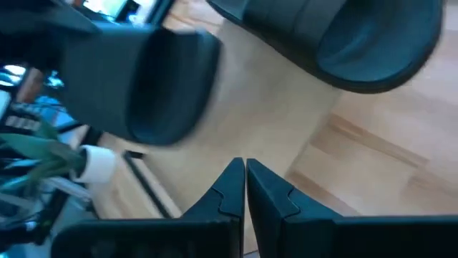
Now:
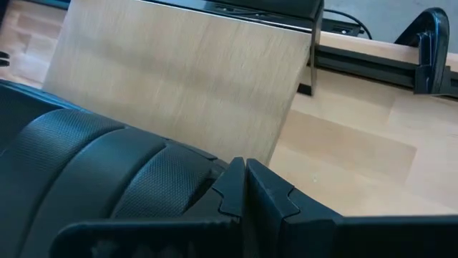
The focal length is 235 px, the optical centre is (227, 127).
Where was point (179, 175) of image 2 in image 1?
out of view
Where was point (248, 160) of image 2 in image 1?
on the gripper
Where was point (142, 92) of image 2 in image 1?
out of view
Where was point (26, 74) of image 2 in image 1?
[194, 16]
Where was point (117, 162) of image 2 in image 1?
out of view
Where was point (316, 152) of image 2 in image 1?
[435, 55]
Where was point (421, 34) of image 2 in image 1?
out of view
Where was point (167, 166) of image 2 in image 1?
out of view
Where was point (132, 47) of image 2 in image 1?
out of view
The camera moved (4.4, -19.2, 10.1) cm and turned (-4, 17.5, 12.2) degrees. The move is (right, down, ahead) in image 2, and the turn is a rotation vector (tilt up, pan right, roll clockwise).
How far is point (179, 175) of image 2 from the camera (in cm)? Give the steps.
In image 1: out of view, so can't triangulate
Depth by eye ≈ 9.7 cm
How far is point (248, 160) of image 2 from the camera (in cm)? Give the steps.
In image 1: it moves with the camera, so can't triangulate
Depth by eye ≈ 10.4 cm
